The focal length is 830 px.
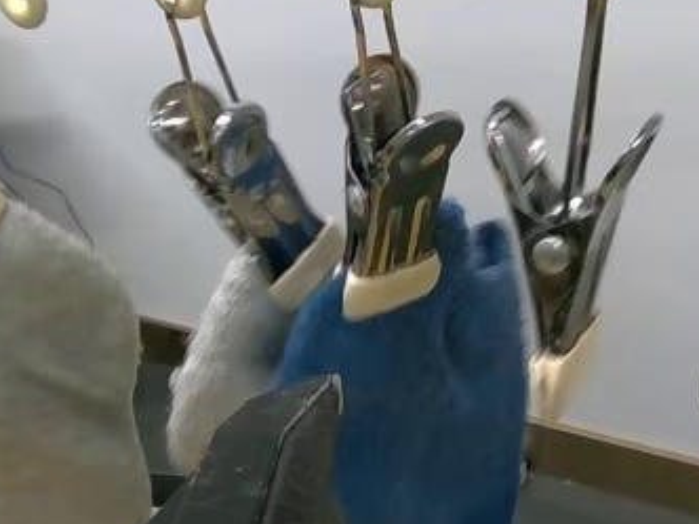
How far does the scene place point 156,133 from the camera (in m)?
0.177

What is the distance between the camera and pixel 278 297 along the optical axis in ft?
0.663

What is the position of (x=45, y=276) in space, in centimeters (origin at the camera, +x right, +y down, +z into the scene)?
(-8.9, 0.5, 25.5)

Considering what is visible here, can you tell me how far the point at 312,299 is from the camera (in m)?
0.195

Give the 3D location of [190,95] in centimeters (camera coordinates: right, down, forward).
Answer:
(-3.2, -3.4, 17.5)

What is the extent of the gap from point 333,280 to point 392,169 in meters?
0.034

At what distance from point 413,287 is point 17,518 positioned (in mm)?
168

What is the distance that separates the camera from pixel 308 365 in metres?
0.195

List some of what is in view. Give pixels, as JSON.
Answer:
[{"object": "blue sock", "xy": [420, 419]}]

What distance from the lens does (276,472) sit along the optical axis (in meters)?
0.075

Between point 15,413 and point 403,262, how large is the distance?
143 millimetres

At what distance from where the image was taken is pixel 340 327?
19.2cm

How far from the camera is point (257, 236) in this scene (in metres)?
0.197

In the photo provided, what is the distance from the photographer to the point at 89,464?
27.9cm
